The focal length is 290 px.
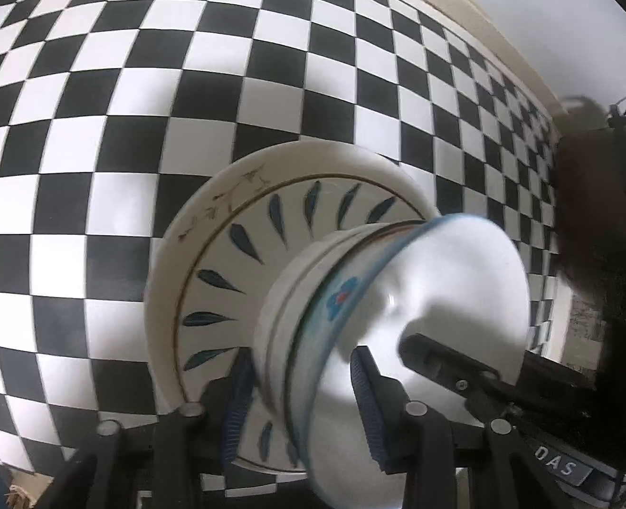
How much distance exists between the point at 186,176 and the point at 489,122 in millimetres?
363

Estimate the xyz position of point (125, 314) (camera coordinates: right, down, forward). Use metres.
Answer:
(-0.116, 0.035, 0.151)

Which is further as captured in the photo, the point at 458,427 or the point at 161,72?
the point at 161,72

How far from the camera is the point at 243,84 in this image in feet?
0.58

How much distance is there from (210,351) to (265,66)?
197 millimetres

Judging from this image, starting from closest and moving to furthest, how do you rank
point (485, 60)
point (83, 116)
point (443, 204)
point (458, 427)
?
point (458, 427) → point (83, 116) → point (443, 204) → point (485, 60)

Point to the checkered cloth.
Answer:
(63, 145)

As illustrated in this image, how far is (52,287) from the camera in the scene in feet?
0.42

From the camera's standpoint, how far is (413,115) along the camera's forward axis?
24.5 cm

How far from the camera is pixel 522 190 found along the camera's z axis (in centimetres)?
33.7

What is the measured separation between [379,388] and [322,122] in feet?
0.61

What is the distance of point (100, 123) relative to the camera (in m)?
0.14

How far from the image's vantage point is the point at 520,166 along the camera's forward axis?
13.31 inches

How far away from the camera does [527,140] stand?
357 mm

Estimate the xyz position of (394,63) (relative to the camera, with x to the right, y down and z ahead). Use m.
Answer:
(0.081, -0.189, 0.236)

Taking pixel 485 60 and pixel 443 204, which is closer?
pixel 443 204

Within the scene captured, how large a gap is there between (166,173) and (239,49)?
0.11 metres

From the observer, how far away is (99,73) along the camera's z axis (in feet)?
0.44
